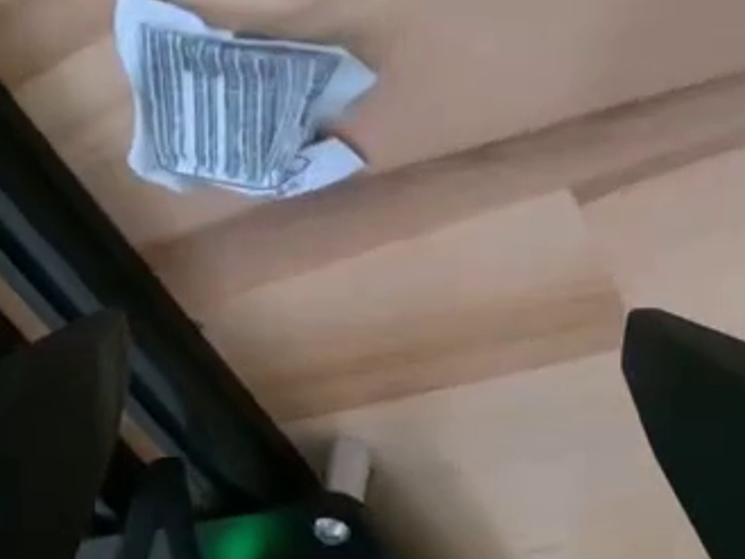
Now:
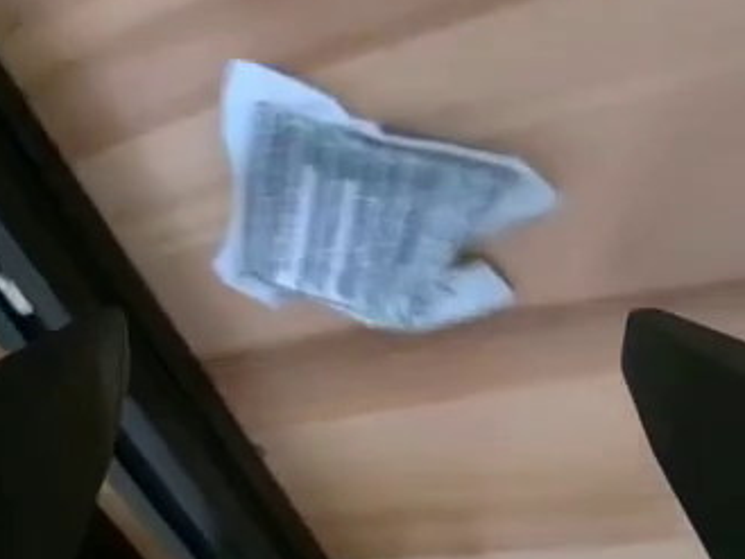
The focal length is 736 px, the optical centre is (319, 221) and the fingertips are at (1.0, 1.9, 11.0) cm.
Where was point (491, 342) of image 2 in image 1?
[357, 205]
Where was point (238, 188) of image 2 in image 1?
[137, 96]
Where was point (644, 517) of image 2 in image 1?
[519, 351]
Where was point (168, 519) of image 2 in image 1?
[150, 411]
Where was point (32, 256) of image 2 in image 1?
out of view
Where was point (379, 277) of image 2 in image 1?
[254, 157]
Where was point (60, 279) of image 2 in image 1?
[11, 186]
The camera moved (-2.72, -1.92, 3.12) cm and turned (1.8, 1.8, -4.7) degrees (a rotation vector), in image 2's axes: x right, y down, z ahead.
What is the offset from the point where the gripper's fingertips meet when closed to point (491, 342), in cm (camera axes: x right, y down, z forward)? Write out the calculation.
Match in image 1: (357, 205)
Lens distortion: small
Without the rotation = (357, 205) rotated by (-1.8, -1.8, 4.7) degrees = (334, 230)
Disparity in x = 334 - 491 = -157 px
Pixels from centre = 334 - 319 = 15 px
Depth = (focal length * move right - pixels from centre * move ahead) / disparity = (736 * (-2.72) - 15 * 3.12) / (-157) = (-2001.92 - 46.8) / (-157) = -2048.72 / (-157) = 13.0 cm
Right of the camera = (x - centre x) * depth / focal length = (491 - 319) * 13.0 / 736 = 3.0 cm
Down from the camera = (y - centre y) * depth / focal length = (342 - 221) * 13.0 / 736 = 2.1 cm
Offset = (right, down, depth) - fingertips = (3.0, 2.1, 13.0) - (1.0, 1.9, 11.0) = (2.0, 0.2, 2.0) cm
Is that point where the fingertips would close? no
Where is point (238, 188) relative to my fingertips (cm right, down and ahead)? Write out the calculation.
Match in image 1: (137, 96)
Lens distortion: small
Without the rotation = (137, 96) rotated by (-1.8, -1.8, 4.7) degrees = (123, 103)
Disparity in x = 123 - 238 = -115 px
Pixels from centre = 123 - 319 = -196 px
Depth = (focal length * move right - pixels from centre * move ahead) / disparity = (736 * (-2.72) - (-196) * 3.12) / (-115) = (-2001.92 - (-611.52)) / (-115) = -1390.4 / (-115) = 12.1 cm
Right of the camera = (x - centre x) * depth / focal length = (238 - 319) * 12.1 / 736 = -1.3 cm
Down from the camera = (y - centre y) * depth / focal length = (188 - 221) * 12.1 / 736 = -0.5 cm
Offset = (right, down, depth) - fingertips = (-1.3, -0.5, 12.1) - (1.0, 1.9, 11.0) = (-2.3, -2.4, 1.1) cm
Is that point where the fingertips would close? no
